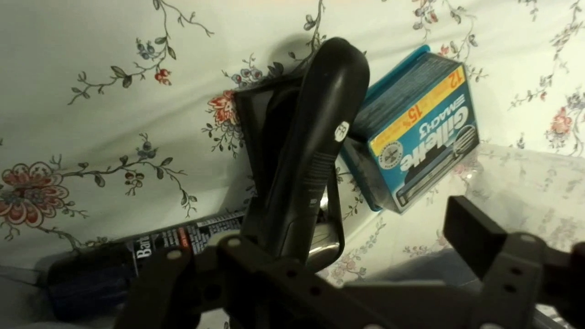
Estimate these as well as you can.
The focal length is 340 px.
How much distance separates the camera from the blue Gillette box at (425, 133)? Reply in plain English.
From where the picture was taken, the blue Gillette box at (425, 133) is about 235 millimeters away.
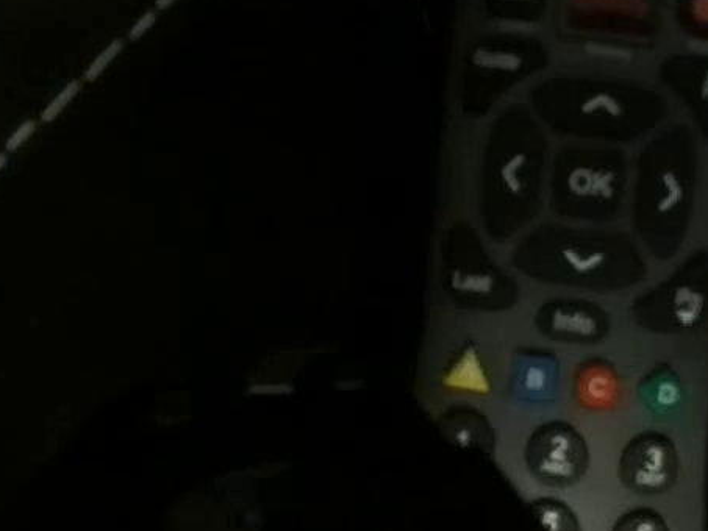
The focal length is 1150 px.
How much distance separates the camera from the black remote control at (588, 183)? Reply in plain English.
From where the picture was taken, the black remote control at (588, 183) is about 151 millimeters away.
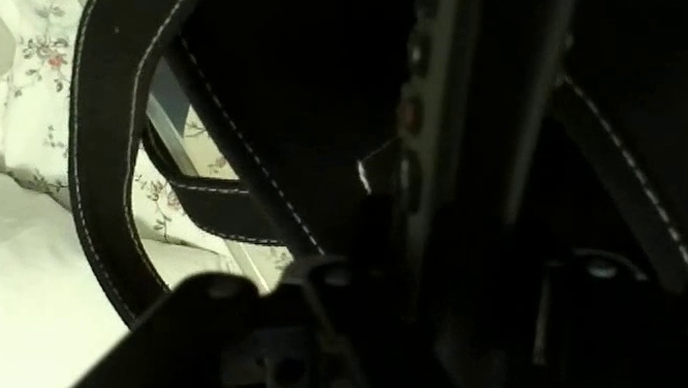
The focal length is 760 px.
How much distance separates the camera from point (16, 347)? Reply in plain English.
From where the picture was taken, point (16, 347) is about 695 millimeters away.
